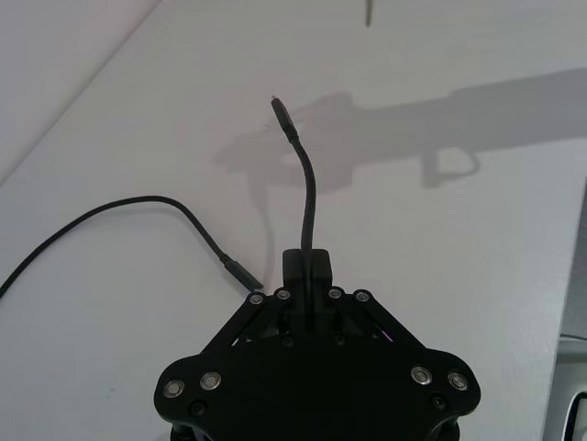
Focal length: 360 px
Question: If I'm looking through this camera, how far away is the spot at pixel (x=212, y=410)?
Answer: Around 3.5 in.

Question: what is distance of the spot at pixel (x=43, y=344) to the camera
Answer: Around 10.3 in.

Question: distance from camera to the spot at pixel (x=407, y=303)?
Answer: Around 8.7 in.

Question: Is the spot at pixel (x=85, y=163) nearer to the camera than the spot at pixel (x=316, y=420), or the other way round?
Answer: The spot at pixel (x=316, y=420).

Question: Which is nearer to us in this shot, the spot at pixel (x=259, y=168) or the spot at pixel (x=432, y=306)?
Answer: The spot at pixel (x=432, y=306).

